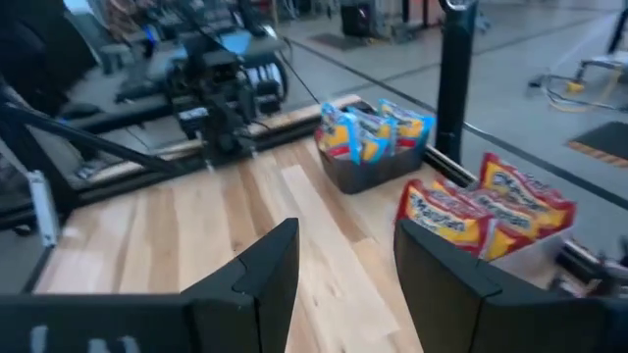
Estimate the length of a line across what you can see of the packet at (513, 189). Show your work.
Physical size ~ 12.9 cm
Edges: (480, 167), (567, 226)
Apparent size = sqrt((567 - 480)**2 + (226 - 167)**2) = 105 px
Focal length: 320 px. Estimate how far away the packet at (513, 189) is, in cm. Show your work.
Distance from the camera = focal length * physical size / apparent size = 320 * 12.9 / 105 = 39.3 cm
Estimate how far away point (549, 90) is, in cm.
269.7
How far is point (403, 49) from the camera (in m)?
4.239
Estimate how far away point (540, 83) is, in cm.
281.1
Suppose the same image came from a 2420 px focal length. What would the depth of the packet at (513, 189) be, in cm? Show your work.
Distance from the camera = focal length * physical size / apparent size = 2420 * 12.9 / 105 = 297.3 cm
